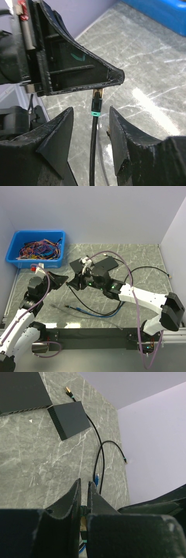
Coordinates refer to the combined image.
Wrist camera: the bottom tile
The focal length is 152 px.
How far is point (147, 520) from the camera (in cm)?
3.3
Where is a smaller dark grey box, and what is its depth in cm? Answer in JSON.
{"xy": [70, 418], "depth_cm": 47.6}
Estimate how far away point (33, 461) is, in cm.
36.4
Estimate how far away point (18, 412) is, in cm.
34.1
